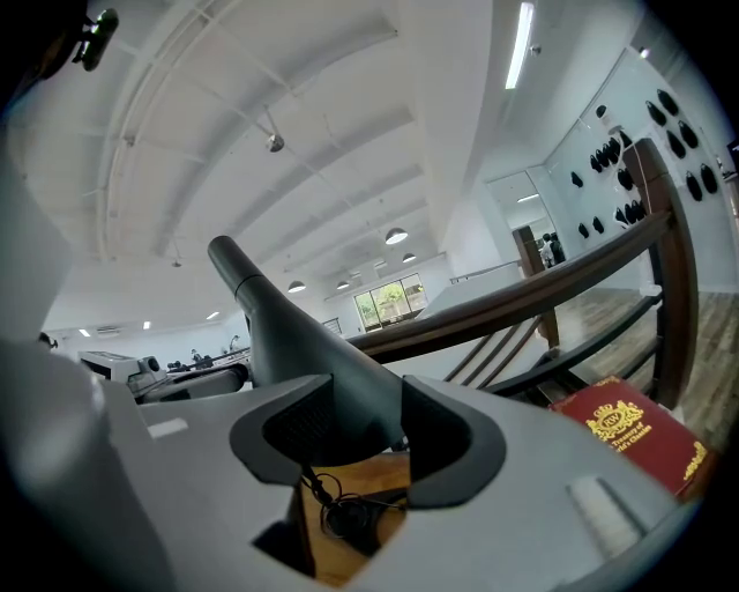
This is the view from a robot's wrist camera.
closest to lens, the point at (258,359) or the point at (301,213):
The point at (258,359).
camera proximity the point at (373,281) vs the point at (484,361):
The point at (484,361).
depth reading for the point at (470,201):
9.0 ft.
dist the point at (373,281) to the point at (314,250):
8.6 ft.
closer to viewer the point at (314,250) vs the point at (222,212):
The point at (222,212).
